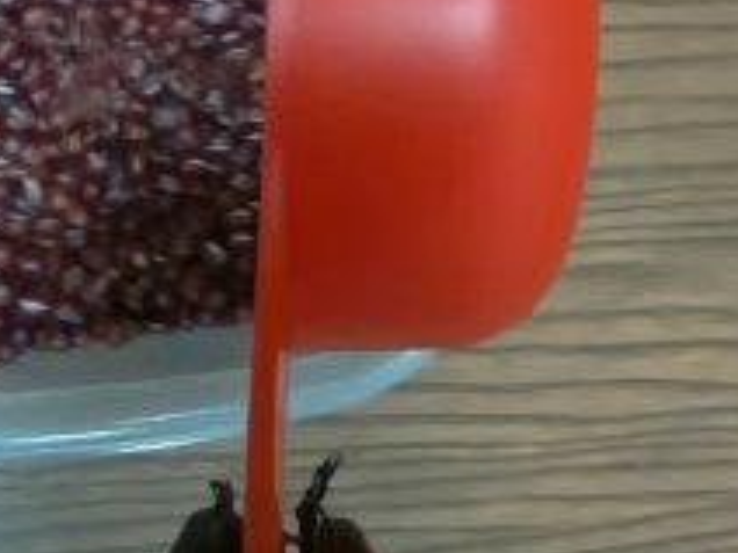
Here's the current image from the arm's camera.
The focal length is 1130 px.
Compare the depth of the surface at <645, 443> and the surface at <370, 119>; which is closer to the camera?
The surface at <370, 119> is in front.
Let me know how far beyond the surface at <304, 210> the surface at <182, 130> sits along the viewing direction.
I'd say 181 mm.
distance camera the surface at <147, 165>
About 270 mm from the camera.
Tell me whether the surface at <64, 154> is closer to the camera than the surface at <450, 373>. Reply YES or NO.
YES.
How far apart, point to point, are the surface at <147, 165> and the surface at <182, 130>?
Approximately 12 mm.
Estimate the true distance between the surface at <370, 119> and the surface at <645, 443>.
Somewhere around 274 mm.
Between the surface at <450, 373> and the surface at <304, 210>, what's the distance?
My estimate is 237 mm.
